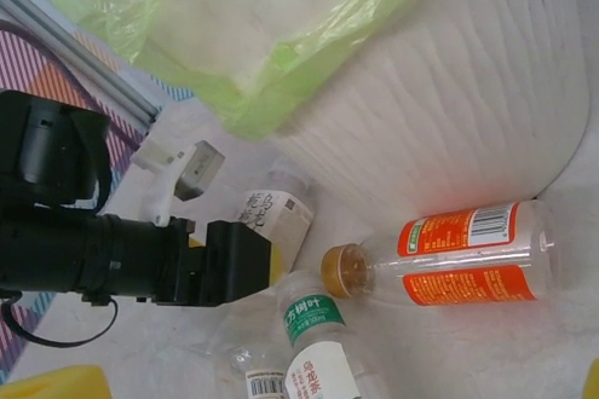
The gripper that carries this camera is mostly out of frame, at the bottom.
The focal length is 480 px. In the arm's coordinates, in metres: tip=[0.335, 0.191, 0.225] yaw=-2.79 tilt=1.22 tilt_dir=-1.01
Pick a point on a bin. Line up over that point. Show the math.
Bin: pixel (464, 97)
Where the gripper would land: below the picture
Error right in the picture ≈ 0.026 m
Error up in the picture ≈ 0.173 m
Picture right, in the arm's axes = (cos(yaw), sin(yaw)) = (cos(-2.79), sin(-2.79)) = (-0.939, -0.344)
Picture up, in the arm's axes = (-sin(yaw), cos(yaw)) = (0.344, -0.939)
Move = error right × picture right + error up × picture up = 0.026 × (-0.939, -0.344) + 0.173 × (0.344, -0.939) = (0.035, -0.171) m
New position = tip + move = (0.335, 0.191) + (0.035, -0.171) = (0.370, 0.020) m
Distance to move = √(0.035² + (-0.171)²) = 0.175 m
Lined up before moving (within 0.02 m)? 0.175 ≥ 0.02, so no
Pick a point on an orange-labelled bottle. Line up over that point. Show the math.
Orange-labelled bottle: pixel (476, 255)
Where the gripper would land: below the picture
Error right in the picture ≈ 0.000 m
Error up in the picture ≈ 0.120 m
Picture right, in the arm's axes = (cos(yaw), sin(yaw)) = (cos(-2.79), sin(-2.79)) = (-0.939, -0.344)
Picture up, in the arm's axes = (-sin(yaw), cos(yaw)) = (0.344, -0.939)
Move = error right × picture right + error up × picture up = 0.000 × (-0.939, -0.344) + 0.120 × (0.344, -0.939) = (0.041, -0.113) m
New position = tip + move = (0.335, 0.191) + (0.041, -0.113) = (0.376, 0.078) m
Distance to move = √(0.041² + (-0.113)²) = 0.120 m
Lined up before moving (within 0.02 m)? 0.120 ≥ 0.02, so no
